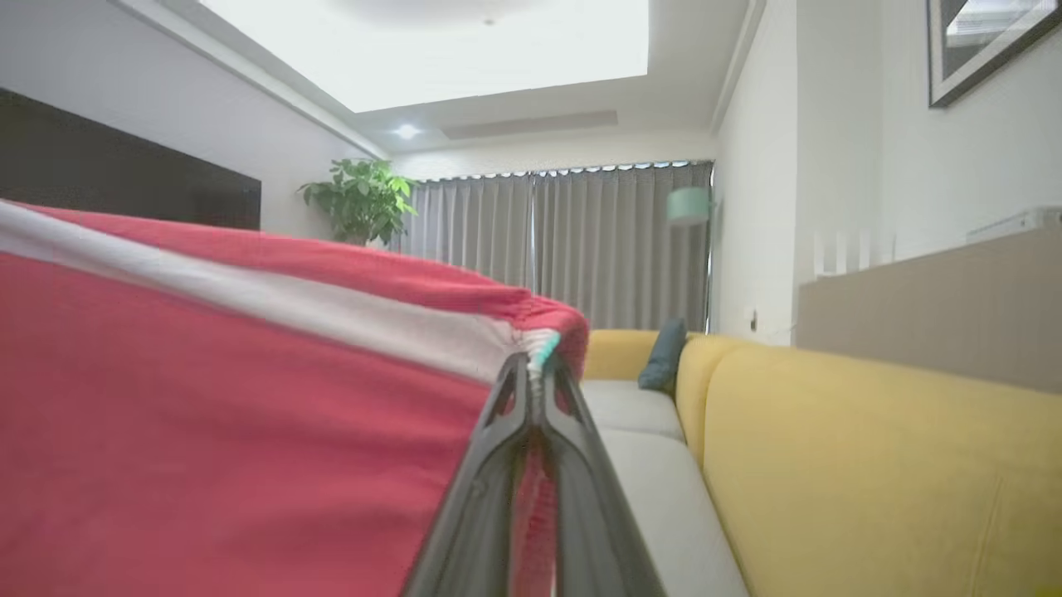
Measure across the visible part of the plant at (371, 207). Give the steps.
True span ≈ 69.9 cm
Edge pixels: (334, 161), (393, 234)
Span in the image = √((393 − 334)² + (234 − 161)²) = 94 px
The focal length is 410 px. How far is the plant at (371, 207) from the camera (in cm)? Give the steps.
Depth = focal length × true span / span in the image = 410 × 69.9 / 94 = 304.9 cm
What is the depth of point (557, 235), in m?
3.745
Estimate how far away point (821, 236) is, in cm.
145.4
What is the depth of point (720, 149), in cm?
311.5
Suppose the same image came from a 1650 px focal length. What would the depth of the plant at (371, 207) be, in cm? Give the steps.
Depth = focal length × true span / span in the image = 1650 × 69.9 / 94 = 1227.0 cm
